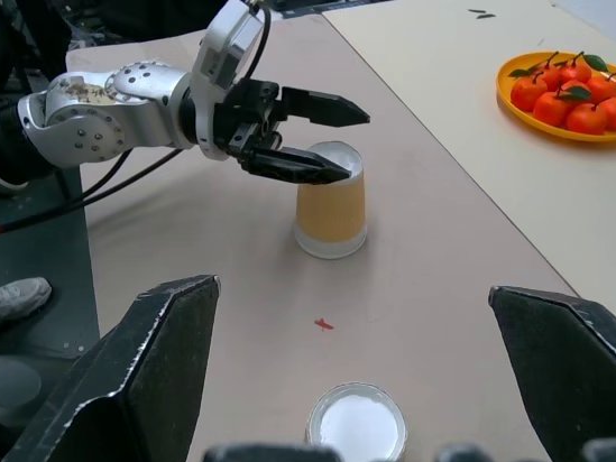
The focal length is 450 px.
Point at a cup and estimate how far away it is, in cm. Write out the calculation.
Position in the image: (329, 230)
Opposite edges: (330, 141), (330, 258)
Span in pixels = 258 - 141 = 117 px
True span ≈ 10.1 cm
Depth = focal length · true span / span in pixels = 450 · 10.1 / 117 = 38.8 cm
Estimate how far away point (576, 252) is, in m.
0.412
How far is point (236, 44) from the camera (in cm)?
28.6
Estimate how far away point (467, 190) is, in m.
0.465
